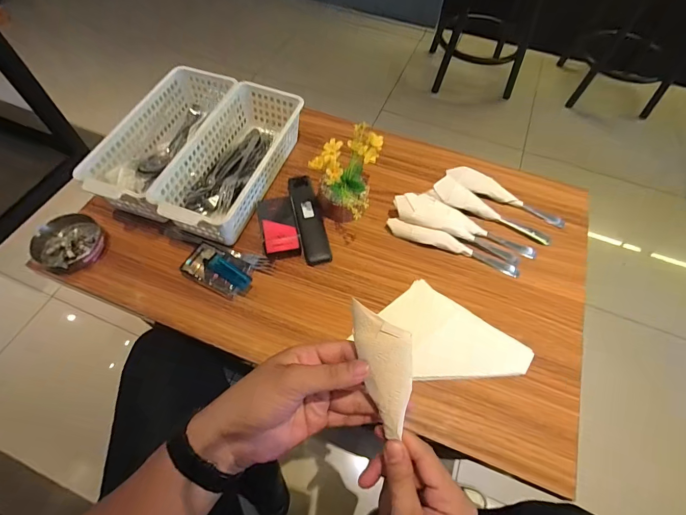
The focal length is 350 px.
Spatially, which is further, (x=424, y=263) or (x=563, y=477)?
(x=424, y=263)

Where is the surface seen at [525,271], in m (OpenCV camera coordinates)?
(0.286, 0.022, 0.551)

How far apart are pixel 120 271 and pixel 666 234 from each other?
5.406 ft

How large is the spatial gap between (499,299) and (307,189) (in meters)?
0.350

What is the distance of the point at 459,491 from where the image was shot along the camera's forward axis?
275 millimetres

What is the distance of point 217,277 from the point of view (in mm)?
505

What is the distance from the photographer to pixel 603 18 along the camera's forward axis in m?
1.422

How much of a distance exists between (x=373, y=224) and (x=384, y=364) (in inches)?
12.75

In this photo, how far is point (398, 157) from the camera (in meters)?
0.677

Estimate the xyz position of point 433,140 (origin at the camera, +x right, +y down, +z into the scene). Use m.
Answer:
(0.433, -0.558, 1.689)

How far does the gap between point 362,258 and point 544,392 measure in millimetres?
305

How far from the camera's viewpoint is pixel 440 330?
0.504 metres

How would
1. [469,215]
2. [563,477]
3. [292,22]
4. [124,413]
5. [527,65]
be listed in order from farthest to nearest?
[292,22]
[527,65]
[469,215]
[124,413]
[563,477]

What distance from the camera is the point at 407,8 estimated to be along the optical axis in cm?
197.3

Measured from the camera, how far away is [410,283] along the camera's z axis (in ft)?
1.748

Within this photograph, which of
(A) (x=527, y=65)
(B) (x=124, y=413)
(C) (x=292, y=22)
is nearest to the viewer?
(B) (x=124, y=413)

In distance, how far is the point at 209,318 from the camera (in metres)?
0.494

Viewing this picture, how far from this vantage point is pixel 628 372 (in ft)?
3.618

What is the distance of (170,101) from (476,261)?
0.597 m

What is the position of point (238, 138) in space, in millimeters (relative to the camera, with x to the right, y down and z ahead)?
(-191, -217, 645)

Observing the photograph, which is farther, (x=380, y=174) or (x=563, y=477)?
(x=380, y=174)

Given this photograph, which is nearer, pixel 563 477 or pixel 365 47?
pixel 563 477

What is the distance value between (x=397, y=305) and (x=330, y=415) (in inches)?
8.84
